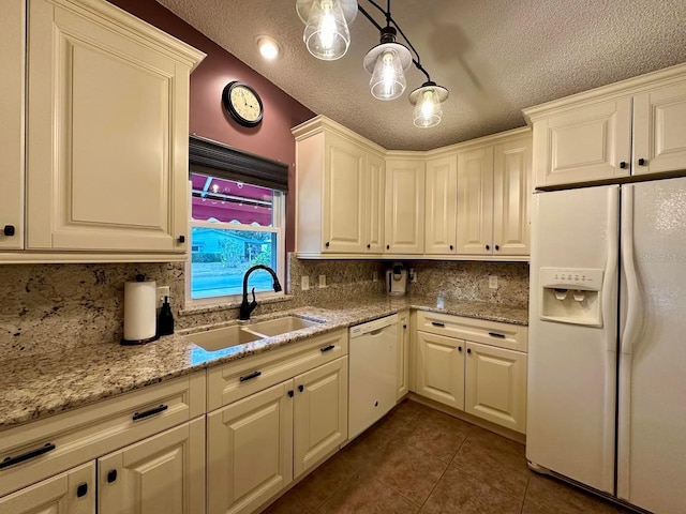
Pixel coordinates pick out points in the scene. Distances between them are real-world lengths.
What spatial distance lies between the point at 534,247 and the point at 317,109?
199cm

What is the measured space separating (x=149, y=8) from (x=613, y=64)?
2.66 m

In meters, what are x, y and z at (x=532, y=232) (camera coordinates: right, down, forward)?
(1.17, -0.15, 1.76)

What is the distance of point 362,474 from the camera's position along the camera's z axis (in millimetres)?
1781

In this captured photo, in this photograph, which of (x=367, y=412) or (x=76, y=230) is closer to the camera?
(x=76, y=230)

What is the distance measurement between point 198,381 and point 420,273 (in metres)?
2.45

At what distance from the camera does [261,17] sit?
66.6 inches

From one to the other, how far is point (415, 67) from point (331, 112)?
0.85 meters

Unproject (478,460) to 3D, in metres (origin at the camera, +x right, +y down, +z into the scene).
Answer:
(0.91, 1.37, 1.91)

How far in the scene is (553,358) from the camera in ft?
5.53

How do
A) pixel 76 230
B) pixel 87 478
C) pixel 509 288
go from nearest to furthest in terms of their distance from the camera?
pixel 87 478, pixel 76 230, pixel 509 288

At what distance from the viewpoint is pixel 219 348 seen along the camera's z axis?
1.79 meters

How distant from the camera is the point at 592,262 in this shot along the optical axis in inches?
61.4

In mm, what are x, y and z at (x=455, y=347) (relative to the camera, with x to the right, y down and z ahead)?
(907, 734, 2305)

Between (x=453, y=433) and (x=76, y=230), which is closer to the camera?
(x=76, y=230)

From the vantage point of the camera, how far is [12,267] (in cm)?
121

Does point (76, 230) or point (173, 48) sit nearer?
point (76, 230)

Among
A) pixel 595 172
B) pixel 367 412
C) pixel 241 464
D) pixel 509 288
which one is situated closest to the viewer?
pixel 241 464

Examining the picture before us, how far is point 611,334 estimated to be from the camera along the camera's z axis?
1510mm

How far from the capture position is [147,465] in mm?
1071

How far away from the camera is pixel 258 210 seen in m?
2.22

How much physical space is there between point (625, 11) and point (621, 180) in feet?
2.64

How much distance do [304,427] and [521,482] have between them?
1.37 m
